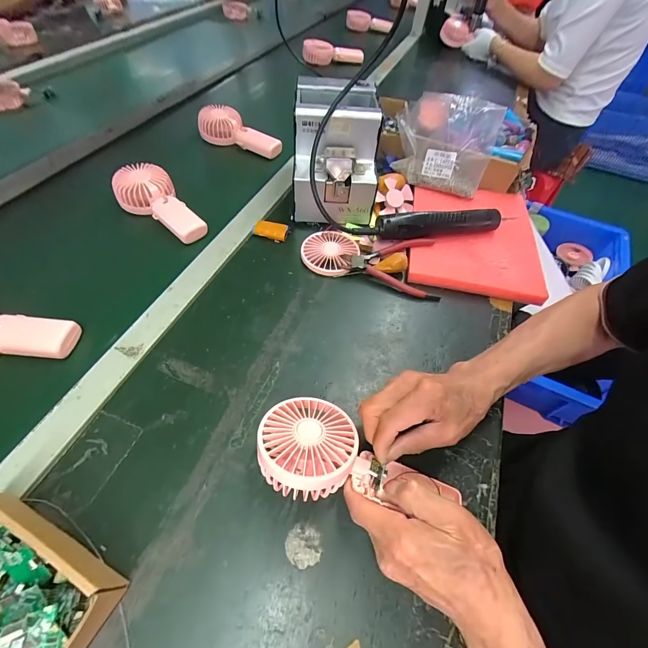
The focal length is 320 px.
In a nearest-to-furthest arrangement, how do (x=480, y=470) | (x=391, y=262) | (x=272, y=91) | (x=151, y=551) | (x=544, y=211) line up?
(x=151, y=551)
(x=480, y=470)
(x=391, y=262)
(x=544, y=211)
(x=272, y=91)

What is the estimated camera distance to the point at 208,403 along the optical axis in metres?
0.35

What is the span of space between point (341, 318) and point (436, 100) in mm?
443

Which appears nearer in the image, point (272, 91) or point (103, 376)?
point (103, 376)

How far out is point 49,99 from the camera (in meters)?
0.76

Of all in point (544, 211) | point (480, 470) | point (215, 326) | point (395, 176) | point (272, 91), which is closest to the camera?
point (480, 470)

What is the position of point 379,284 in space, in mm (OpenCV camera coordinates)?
(80, -57, 473)

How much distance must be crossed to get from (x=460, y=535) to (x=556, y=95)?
1158 mm

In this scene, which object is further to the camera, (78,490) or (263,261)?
(263,261)

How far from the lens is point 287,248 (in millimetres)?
503

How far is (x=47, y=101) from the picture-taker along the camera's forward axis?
2.462 feet

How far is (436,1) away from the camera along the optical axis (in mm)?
987

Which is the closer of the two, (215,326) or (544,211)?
(215,326)

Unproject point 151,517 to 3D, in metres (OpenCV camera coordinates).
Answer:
(-0.154, 0.172, 0.289)

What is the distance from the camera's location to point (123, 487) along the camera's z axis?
30.1 cm

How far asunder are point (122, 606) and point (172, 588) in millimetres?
37

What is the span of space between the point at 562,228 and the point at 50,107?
1301mm

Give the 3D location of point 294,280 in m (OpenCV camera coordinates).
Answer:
(-0.042, -0.062, 0.465)

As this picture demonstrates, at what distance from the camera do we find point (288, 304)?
0.44 m

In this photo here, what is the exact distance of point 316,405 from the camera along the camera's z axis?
327 millimetres

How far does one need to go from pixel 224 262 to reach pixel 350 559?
0.38 meters

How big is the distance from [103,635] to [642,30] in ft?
4.65

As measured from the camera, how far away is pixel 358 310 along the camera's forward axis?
1.446 feet
